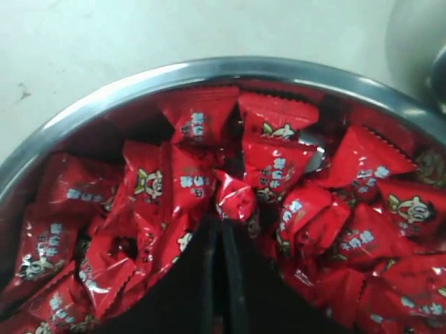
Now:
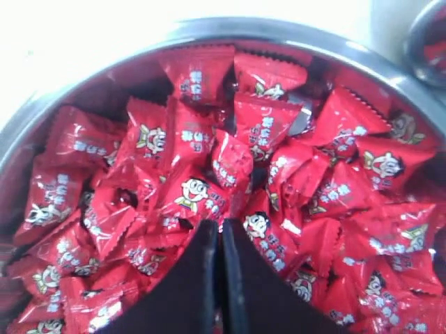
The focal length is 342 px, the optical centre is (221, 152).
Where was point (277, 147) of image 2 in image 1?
[290, 189]
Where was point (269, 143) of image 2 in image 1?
[281, 185]
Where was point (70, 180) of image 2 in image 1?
[63, 229]
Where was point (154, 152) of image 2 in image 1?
[154, 197]
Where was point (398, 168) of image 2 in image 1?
[428, 214]
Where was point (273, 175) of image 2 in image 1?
[286, 220]
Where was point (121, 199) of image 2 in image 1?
[120, 247]
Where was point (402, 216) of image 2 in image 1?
[437, 270]
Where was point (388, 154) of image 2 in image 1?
[416, 198]
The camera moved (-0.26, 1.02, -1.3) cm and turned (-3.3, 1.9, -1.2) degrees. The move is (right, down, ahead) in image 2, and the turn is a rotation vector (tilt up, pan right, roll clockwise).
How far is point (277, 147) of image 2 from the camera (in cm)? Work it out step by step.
In image 1: (290, 189)
Lens distortion: small
With the camera's turn undone = (290, 189) rotated by (3.3, -1.9, 1.2) degrees = (277, 170)
Disparity in y = 170 - 147 = 23 px
Pixels from centre = 170 - 152 = 18 px
Depth = (focal length * move down - pixels from centre * move ahead) / disparity = (342 * 1.02 - 18 * (-1.3)) / 23 = (348.84 - (-23.4)) / 23 = 372.24 / 23 = 16.2 cm
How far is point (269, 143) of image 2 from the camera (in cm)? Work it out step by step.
In image 1: (281, 185)
Lens distortion: small
With the camera's turn undone = (281, 185) rotated by (3.3, -1.9, 1.2) degrees = (269, 166)
Disparity in y = 166 - 143 = 23 px
Pixels from centre = 166 - 152 = 14 px
Depth = (focal length * move down - pixels from centre * move ahead) / disparity = (342 * 1.02 - 14 * (-1.3)) / 23 = (348.84 - (-18.2)) / 23 = 367.04 / 23 = 16.0 cm
